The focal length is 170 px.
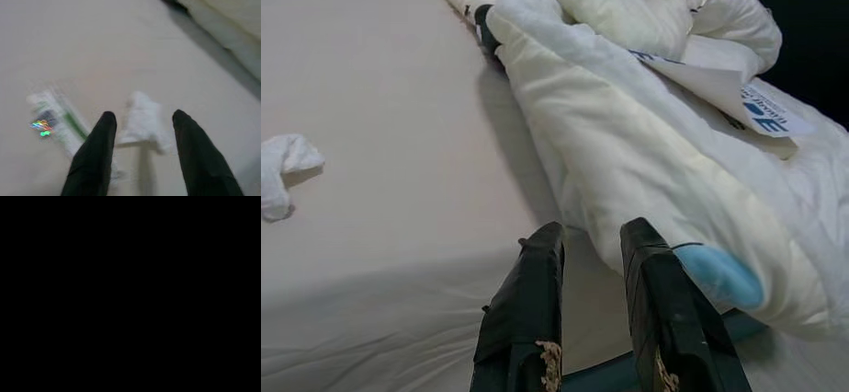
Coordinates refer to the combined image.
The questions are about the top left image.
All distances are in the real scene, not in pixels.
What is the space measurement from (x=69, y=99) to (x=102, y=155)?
14.9 centimetres

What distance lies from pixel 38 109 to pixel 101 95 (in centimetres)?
7.3

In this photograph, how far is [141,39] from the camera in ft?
0.958

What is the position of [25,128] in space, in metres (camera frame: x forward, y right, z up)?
(0.173, -0.112, -0.033)

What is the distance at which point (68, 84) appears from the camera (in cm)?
21.4

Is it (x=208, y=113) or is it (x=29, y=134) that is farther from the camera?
(x=208, y=113)

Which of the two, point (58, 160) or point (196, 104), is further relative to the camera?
point (196, 104)

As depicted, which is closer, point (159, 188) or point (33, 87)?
point (159, 188)

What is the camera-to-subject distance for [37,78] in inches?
8.50

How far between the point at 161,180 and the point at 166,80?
131 millimetres

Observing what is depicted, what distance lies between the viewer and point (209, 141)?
7.3cm

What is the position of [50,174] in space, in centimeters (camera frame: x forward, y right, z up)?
(15.0, -7.4, -7.0)

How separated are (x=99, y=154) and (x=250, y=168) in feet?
0.615

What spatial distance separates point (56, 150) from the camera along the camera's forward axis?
16.3 centimetres

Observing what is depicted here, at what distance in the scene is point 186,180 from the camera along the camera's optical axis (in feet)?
0.237

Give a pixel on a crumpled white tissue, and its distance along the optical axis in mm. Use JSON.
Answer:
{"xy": [143, 121], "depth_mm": 182}

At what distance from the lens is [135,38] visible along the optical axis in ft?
0.961

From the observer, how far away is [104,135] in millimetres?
76
